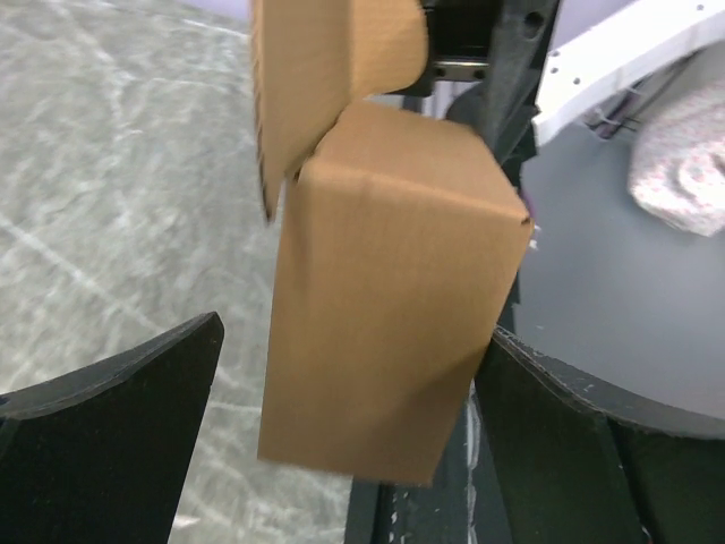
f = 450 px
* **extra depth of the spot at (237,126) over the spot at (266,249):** 7.7 cm
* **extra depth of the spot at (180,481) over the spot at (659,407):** 4.0 cm
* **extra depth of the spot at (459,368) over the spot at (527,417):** 3.0 cm
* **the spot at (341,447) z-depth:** 14.4 cm
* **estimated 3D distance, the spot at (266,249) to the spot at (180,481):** 32.2 cm
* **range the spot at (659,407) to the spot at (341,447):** 9.4 cm
